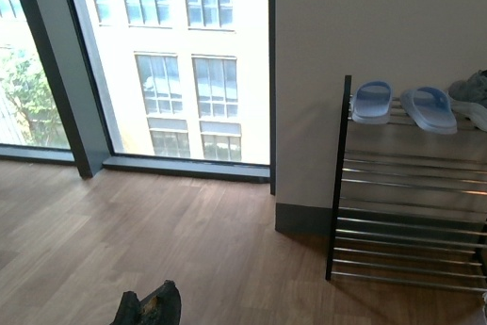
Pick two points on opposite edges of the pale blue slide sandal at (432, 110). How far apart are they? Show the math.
Actual size ≈ 9.1 cm
Opposite edges: (411, 118), (449, 105)
Size in the image = √((449 − 411)² + (118 − 105)²) = 40 px
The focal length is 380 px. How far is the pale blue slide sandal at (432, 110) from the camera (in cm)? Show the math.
Depth = focal length × actual size ÷ size in the image = 380 × 9.1 ÷ 40 = 86.5 cm
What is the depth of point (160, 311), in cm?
8.6
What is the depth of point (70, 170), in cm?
169.8
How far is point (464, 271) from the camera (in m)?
1.131
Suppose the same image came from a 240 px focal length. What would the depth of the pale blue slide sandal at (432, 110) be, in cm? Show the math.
Depth = focal length × actual size ÷ size in the image = 240 × 9.1 ÷ 40 = 54.6 cm
